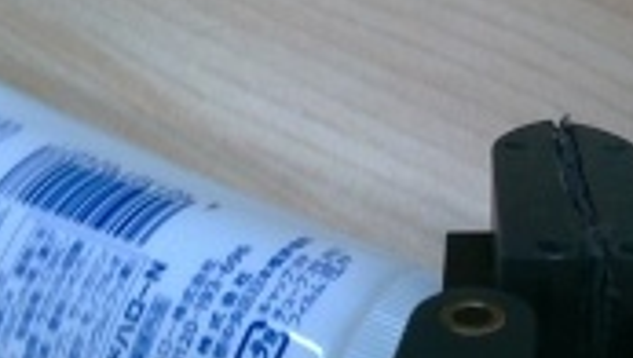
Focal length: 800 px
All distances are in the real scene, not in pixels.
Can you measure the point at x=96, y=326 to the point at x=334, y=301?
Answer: Roughly 4.4 centimetres
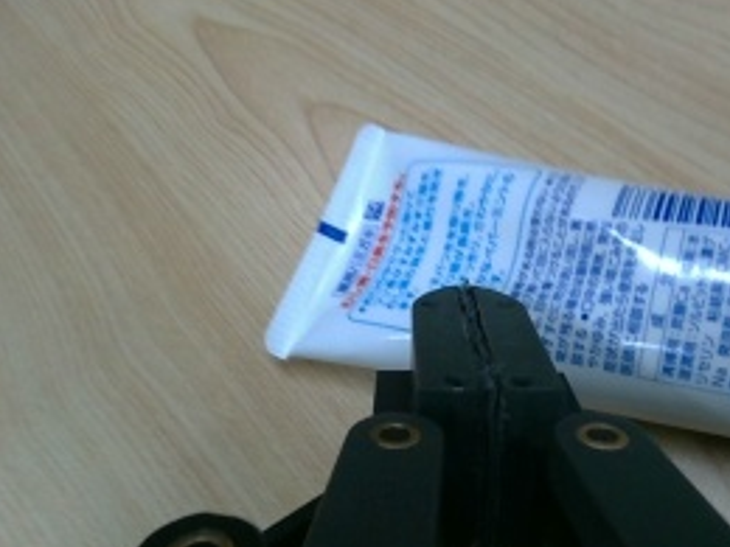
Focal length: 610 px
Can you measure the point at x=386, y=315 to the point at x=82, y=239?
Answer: Roughly 9.7 centimetres
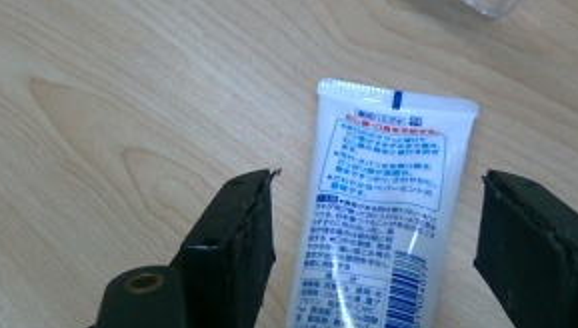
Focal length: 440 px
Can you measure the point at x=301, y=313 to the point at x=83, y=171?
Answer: Roughly 10.8 centimetres
